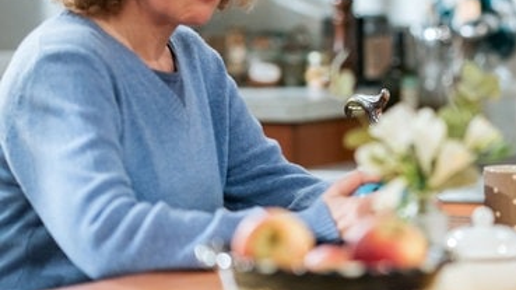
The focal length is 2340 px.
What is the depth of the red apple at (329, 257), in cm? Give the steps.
Endpoints: (303, 261), (352, 255)
Physical size ≈ 4.7 cm
Apparent size = √((352 - 303)² + (261 - 255)²) = 49 px
Depth = focal length · physical size / apparent size = 2340 · 4.7 / 49 = 224.4 cm
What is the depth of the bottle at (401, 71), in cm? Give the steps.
Endpoints: (407, 28), (391, 106)
Physical size ≈ 17.5 cm
Apparent size = √((407 - 391)² + (106 - 28)²) = 80 px
Depth = focal length · physical size / apparent size = 2340 · 17.5 / 80 = 511.9 cm
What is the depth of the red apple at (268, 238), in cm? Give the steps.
Endpoints: (231, 240), (315, 240)
Physical size ≈ 8.1 cm
Apparent size = 315 - 231 = 84 px
Depth = focal length · physical size / apparent size = 2340 · 8.1 / 84 = 225.6 cm
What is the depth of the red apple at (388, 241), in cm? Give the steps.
Endpoints: (347, 245), (428, 246)
Physical size ≈ 7.8 cm
Apparent size = √((428 - 347)² + (246 - 245)²) = 81 px
Depth = focal length · physical size / apparent size = 2340 · 7.8 / 81 = 225.3 cm
